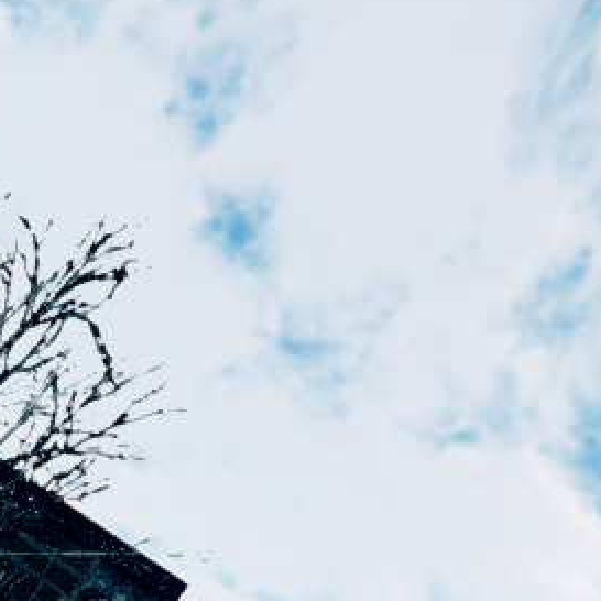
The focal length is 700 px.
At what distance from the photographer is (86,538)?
85.7ft

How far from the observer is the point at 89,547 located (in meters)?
25.9

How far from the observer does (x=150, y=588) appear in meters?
25.9

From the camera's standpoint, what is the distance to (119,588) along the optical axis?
25.6 metres
